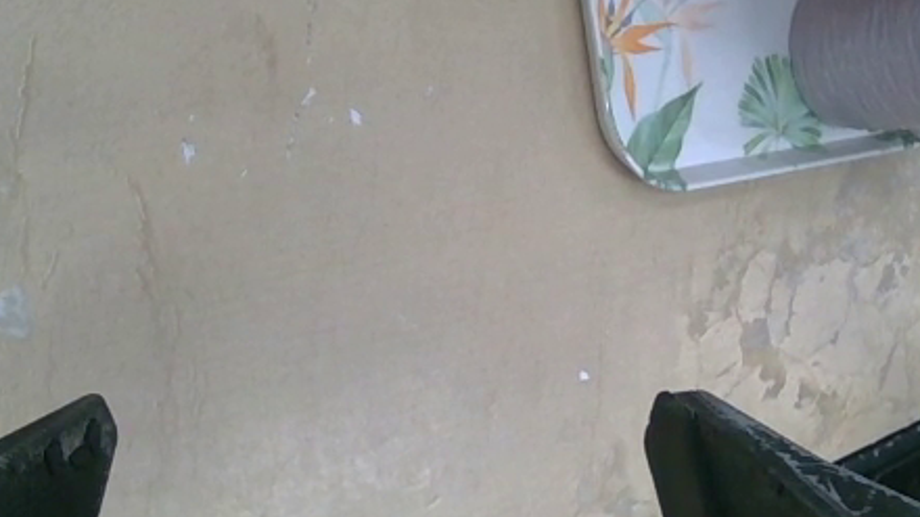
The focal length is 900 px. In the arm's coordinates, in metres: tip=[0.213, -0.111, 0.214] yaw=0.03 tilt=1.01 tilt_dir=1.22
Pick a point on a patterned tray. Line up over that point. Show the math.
Patterned tray: pixel (707, 120)
Spot straight below the gripper: (133, 362)
Gap right in the image ≈ 0.285 m
Gap up in the image ≈ 0.122 m
Image right, in the arm's axes = (cos(yaw), sin(yaw)) = (cos(0.03), sin(0.03)) = (1.000, 0.030)
Image up, in the arm's axes = (-sin(yaw), cos(yaw)) = (-0.030, 1.000)
Move = gap right × image right + gap up × image up = 0.285 × (1.000, 0.030) + 0.122 × (-0.030, 1.000) = (0.281, 0.131) m
Target = tip + move = (0.213, -0.111) + (0.281, 0.131) = (0.494, 0.020) m
Length of the move = √(0.281² + 0.131²) = 0.310 m
Lined up before moving (within 0.02 m)? 0.310 ≥ 0.02, so no
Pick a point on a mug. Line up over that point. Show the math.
Mug: pixel (910, 21)
Spot straight below the gripper: (133, 362)
Gap right in the image ≈ 0.342 m
Gap up in the image ≈ 0.162 m
Image right, in the arm's axes = (cos(yaw), sin(yaw)) = (cos(0.03), sin(0.03)) = (1.000, 0.030)
Image up, in the arm's axes = (-sin(yaw), cos(yaw)) = (-0.030, 1.000)
Move = gap right × image right + gap up × image up = 0.342 × (1.000, 0.030) + 0.162 × (-0.030, 1.000) = (0.337, 0.172) m
Target = tip + move = (0.213, -0.111) + (0.337, 0.172) = (0.550, 0.061) m
Length of the move = √(0.337² + 0.172²) = 0.378 m
Lined up before moving (within 0.02 m)? 0.378 ≥ 0.02, so no
